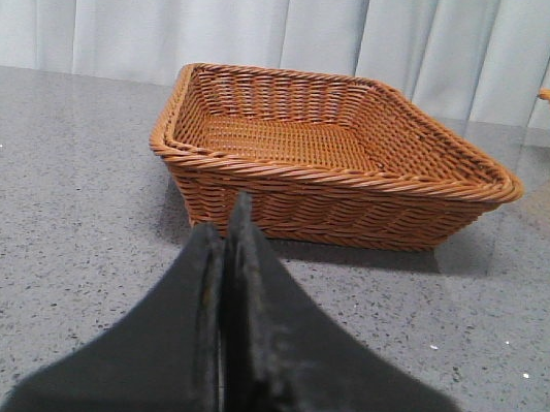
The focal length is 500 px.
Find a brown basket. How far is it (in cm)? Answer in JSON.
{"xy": [393, 184], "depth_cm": 30.0}
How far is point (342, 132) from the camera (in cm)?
58.8
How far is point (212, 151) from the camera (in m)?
0.302
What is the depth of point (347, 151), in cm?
52.8
